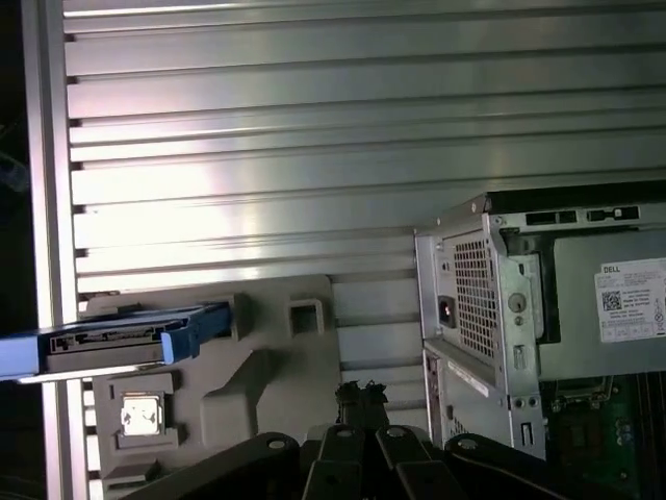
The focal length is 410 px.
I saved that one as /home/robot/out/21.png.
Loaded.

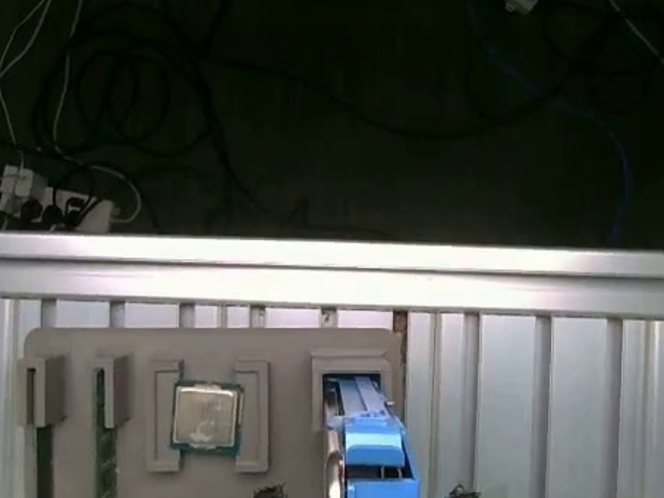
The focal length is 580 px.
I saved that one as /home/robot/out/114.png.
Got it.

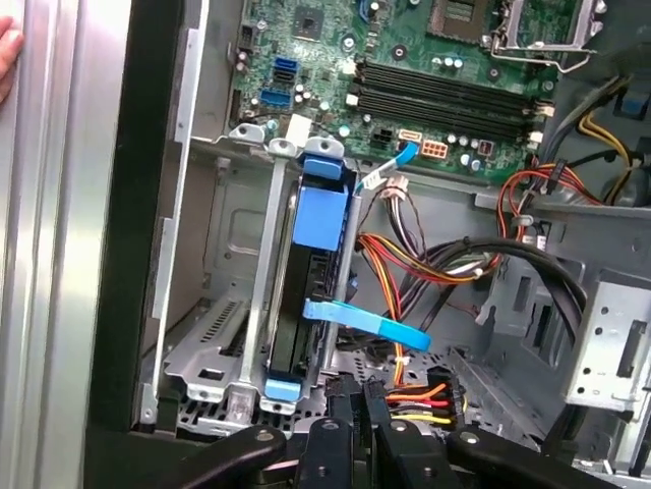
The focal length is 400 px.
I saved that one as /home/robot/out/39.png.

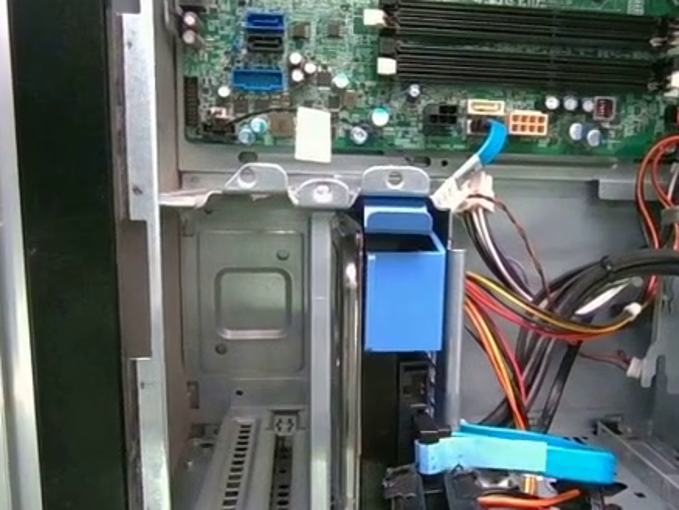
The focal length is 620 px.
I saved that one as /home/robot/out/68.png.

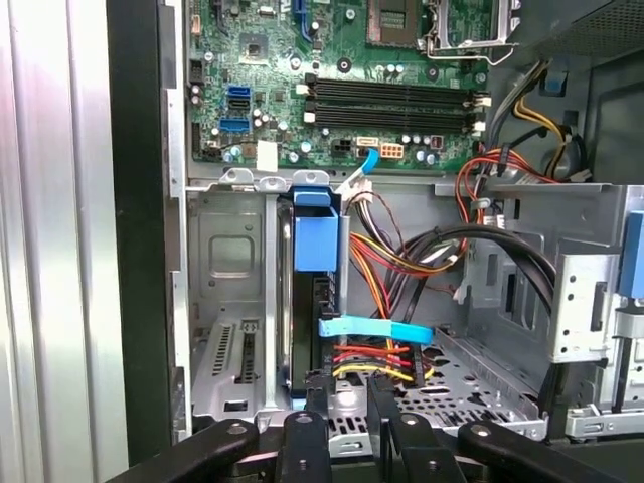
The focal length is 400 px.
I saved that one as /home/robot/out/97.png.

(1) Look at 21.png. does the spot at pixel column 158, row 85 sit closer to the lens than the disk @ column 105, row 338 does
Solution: no
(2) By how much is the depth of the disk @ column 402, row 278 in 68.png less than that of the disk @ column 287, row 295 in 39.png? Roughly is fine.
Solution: 3 cm
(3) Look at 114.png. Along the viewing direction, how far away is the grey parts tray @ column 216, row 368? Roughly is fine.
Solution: around 31 cm
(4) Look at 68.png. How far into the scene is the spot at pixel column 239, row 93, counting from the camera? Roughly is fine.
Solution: around 29 cm
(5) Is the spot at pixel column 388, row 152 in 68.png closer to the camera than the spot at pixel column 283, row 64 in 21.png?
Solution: yes
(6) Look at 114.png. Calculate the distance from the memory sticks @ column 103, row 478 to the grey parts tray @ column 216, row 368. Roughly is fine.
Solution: around 8 cm
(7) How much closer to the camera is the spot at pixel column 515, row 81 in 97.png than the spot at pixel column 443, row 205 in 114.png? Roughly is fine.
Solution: 80 cm
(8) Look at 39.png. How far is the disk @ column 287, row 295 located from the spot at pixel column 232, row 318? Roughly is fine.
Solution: around 11 cm
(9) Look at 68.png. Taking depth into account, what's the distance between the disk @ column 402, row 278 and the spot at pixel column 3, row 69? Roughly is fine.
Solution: around 24 cm
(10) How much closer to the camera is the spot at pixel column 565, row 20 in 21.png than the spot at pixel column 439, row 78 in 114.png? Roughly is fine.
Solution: 78 cm
